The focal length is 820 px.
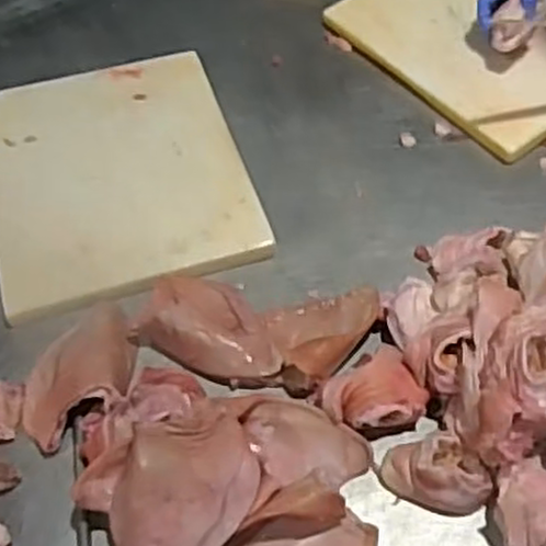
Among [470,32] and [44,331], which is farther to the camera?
[470,32]

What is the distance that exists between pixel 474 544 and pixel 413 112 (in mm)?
562

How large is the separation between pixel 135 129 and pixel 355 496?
53.2cm

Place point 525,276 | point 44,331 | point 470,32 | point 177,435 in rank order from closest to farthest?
1. point 177,435
2. point 525,276
3. point 44,331
4. point 470,32

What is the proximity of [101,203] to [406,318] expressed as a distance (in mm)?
377

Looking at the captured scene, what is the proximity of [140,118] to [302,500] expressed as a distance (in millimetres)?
548

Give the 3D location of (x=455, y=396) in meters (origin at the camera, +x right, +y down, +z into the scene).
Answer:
(0.174, 0.117, 0.772)

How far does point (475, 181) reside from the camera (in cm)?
99.7

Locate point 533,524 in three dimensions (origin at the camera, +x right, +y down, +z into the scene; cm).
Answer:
(22.4, 21.7, 70.0)

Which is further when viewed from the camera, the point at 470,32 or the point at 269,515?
the point at 470,32

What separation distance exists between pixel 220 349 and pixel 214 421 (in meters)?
0.14

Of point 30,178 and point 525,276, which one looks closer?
point 525,276

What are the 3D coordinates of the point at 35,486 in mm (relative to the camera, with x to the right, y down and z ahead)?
(-222, 199, 781)

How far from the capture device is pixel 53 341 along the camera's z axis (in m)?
0.87

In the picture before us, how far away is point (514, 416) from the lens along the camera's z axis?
0.69m

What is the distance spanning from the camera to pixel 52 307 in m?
0.88

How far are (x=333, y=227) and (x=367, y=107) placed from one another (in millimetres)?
203

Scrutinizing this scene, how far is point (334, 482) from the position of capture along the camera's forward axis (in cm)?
77.5

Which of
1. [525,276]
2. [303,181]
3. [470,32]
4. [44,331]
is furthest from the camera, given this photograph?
[470,32]

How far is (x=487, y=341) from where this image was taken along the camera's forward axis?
744 millimetres

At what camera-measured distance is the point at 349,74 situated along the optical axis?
1.11 metres

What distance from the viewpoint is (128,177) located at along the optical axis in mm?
984

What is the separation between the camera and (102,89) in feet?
3.55
